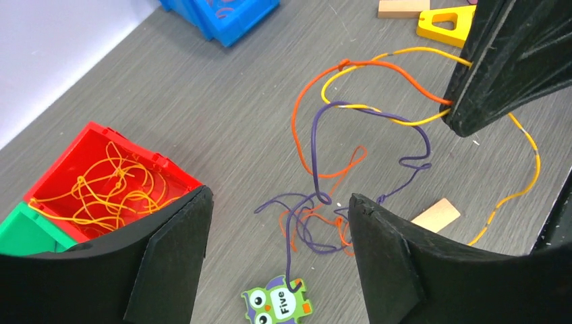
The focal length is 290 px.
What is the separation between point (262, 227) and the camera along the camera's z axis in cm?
36.0

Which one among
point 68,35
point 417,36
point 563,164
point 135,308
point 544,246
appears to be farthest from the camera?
point 68,35

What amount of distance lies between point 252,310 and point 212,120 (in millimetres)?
268

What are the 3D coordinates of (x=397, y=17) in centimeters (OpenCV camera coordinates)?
(17.7, -23.0, 45.8)

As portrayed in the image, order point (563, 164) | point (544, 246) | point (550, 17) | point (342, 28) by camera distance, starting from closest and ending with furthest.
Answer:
point (550, 17) → point (544, 246) → point (563, 164) → point (342, 28)

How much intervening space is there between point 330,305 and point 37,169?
1.602 feet

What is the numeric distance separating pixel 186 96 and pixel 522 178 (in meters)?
0.470

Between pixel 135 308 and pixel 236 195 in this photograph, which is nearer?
pixel 135 308

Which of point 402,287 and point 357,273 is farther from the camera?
point 357,273

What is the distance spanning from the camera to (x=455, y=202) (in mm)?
334

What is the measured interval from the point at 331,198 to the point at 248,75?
24.0 cm

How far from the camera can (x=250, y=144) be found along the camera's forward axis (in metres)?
0.411

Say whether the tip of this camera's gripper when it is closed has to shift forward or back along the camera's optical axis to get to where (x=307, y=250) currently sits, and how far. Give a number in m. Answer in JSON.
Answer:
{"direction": "forward", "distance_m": 0.191}

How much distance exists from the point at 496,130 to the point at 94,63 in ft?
2.185

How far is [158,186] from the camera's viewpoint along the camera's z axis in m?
0.403

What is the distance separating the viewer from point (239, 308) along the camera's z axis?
32.7cm

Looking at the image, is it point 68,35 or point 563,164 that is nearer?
point 563,164

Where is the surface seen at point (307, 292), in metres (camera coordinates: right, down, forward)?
(0.024, 0.144, 0.322)

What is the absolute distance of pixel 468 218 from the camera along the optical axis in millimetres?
325

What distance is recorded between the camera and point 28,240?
14.01 inches

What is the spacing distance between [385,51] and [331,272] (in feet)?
1.073

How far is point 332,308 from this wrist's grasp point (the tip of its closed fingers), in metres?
0.220

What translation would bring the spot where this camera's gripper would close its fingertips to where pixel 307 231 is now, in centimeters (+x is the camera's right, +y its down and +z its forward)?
(2.9, 6.4, 20.0)

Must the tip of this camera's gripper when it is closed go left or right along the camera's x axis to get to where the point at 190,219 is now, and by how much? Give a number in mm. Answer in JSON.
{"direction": "left", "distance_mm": 35}

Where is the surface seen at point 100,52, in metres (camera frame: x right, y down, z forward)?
(-0.352, -0.210, 0.549)

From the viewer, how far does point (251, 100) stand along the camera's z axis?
0.442 meters

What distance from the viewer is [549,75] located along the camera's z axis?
0.122m
